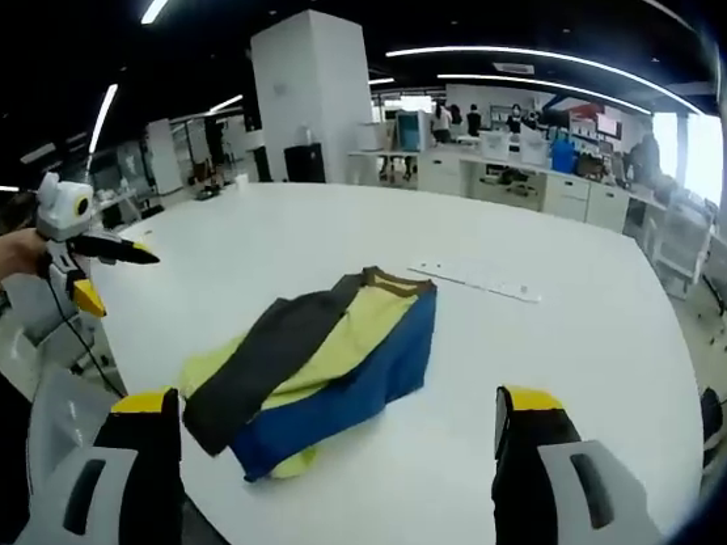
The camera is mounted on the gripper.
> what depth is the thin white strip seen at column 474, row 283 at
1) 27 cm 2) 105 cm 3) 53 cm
3
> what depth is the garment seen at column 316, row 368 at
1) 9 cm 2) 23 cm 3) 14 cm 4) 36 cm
4
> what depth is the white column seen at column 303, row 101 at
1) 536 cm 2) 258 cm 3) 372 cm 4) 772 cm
2
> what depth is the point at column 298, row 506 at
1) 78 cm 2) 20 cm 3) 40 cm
2
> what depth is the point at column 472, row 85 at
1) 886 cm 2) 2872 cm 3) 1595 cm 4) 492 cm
4
